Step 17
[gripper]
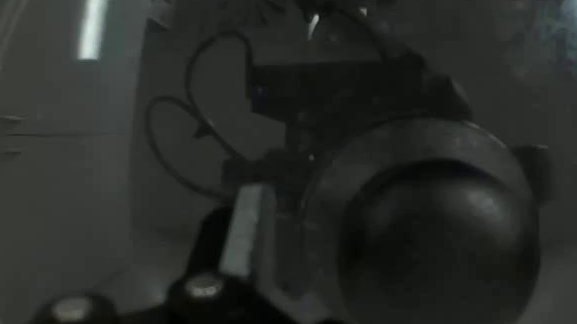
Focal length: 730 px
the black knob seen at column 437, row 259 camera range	16.3 cm
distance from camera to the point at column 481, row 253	16.2 cm
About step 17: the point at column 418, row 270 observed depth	16.4 cm
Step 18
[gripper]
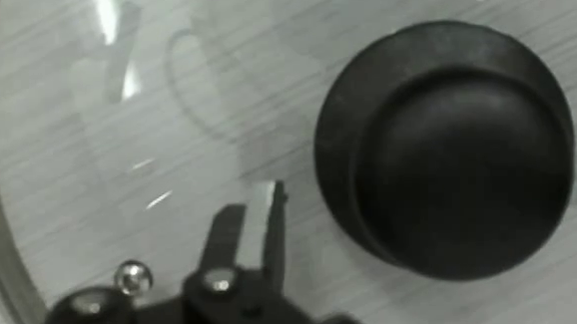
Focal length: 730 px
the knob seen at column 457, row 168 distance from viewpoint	15.9 cm
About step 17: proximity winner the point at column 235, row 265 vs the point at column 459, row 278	the point at column 235, row 265
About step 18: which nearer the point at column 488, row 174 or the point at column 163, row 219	the point at column 488, row 174
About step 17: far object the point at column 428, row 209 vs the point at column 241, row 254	the point at column 428, row 209
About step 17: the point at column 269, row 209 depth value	14.4 cm
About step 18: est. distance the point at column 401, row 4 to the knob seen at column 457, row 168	6.4 cm
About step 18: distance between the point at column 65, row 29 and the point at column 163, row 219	6.2 cm
